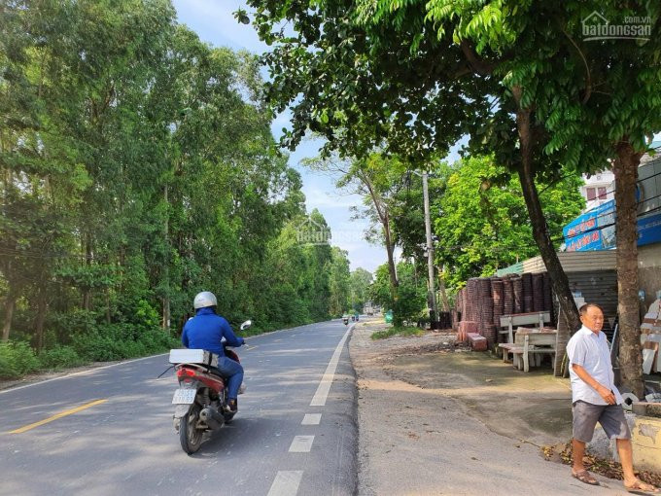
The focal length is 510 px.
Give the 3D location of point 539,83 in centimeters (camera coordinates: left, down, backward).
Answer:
(-218, -173, -534)

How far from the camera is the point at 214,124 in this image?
93.3 ft

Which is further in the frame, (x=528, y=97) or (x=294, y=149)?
(x=294, y=149)

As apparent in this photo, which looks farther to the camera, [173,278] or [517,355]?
[173,278]

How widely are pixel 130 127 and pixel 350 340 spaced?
14.3 m

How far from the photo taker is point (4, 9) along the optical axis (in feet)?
43.5

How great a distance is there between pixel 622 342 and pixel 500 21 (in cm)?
410

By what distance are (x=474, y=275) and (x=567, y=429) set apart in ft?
79.5

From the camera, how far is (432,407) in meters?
8.13

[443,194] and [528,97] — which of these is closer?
[528,97]

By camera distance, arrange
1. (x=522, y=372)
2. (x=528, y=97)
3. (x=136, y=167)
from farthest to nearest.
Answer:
(x=136, y=167), (x=522, y=372), (x=528, y=97)

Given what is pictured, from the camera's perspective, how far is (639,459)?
5191mm

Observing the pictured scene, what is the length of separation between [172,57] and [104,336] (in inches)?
566

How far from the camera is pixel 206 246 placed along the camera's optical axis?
3219cm

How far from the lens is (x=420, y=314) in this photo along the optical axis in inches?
1190

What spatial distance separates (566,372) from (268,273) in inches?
1512

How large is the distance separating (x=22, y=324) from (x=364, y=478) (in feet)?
59.2

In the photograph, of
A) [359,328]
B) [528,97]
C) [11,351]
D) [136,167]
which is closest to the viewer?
[528,97]

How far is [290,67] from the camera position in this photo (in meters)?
9.31

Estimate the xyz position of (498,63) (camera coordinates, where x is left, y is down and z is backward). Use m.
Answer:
(-2.48, -2.73, -7.56)

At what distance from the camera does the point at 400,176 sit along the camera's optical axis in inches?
1293

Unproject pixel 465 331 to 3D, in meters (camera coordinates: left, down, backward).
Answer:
(-4.51, 2.78, -17.08)

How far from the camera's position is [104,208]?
19.9 m
